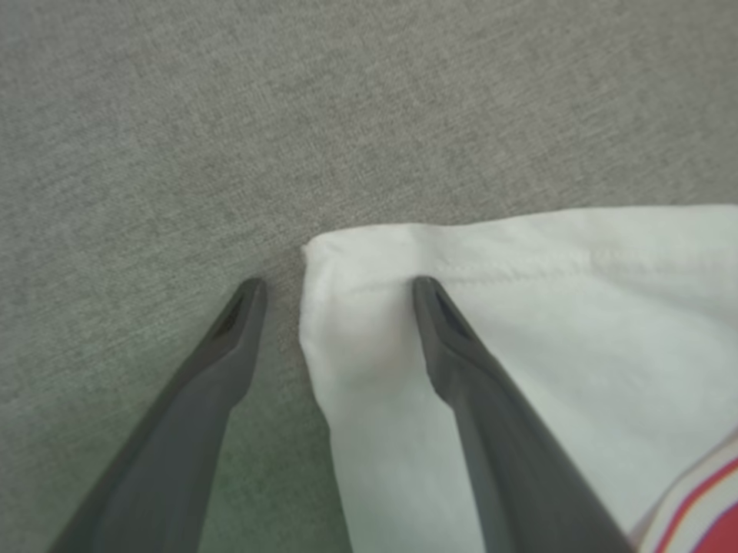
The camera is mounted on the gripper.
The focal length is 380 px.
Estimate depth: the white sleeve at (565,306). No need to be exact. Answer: The depth is 10cm.
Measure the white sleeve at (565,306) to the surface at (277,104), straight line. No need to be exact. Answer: Close to 9cm.
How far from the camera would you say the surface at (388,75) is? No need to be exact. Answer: The depth is 10cm.
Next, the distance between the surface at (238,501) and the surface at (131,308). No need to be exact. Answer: Somewhere around 6cm.
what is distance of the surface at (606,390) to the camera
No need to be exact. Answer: About 10cm from the camera.
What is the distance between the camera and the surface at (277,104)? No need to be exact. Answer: It's roughly 9cm from the lens.
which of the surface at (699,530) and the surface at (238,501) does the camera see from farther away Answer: I think the surface at (699,530).
